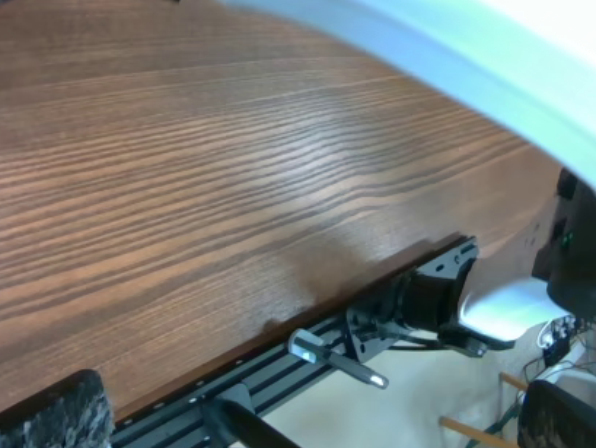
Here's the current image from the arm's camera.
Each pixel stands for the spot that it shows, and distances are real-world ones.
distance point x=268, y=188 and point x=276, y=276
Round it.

It comes to 3 inches.

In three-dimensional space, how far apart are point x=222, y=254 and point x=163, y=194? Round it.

Somewhere around 3 inches.

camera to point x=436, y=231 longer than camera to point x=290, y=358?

yes

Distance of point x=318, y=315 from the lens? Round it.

It's roughly 20 inches from the lens.

